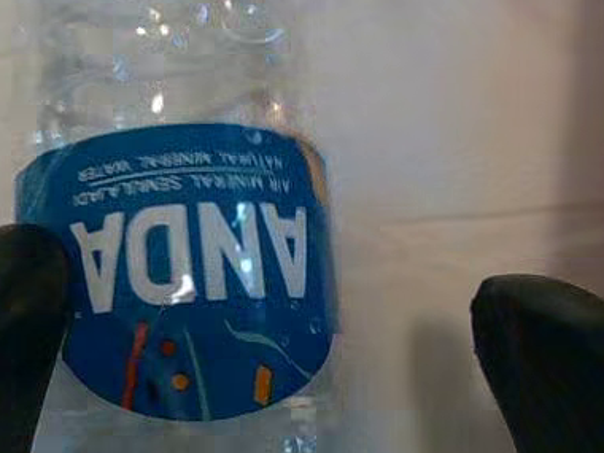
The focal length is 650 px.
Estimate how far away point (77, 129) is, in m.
0.110
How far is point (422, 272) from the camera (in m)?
0.133
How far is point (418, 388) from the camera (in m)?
0.125
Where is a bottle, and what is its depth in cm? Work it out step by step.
Location: (180, 24)
Opposite edges: (57, 232), (327, 231)
Size in the image = sqrt((327 - 57)^2 + (232 - 231)^2) = 270 px
True size ≈ 4.4 cm
Depth = focal length * true size / size in the image = 650 * 4.4 / 270 = 10.6 cm
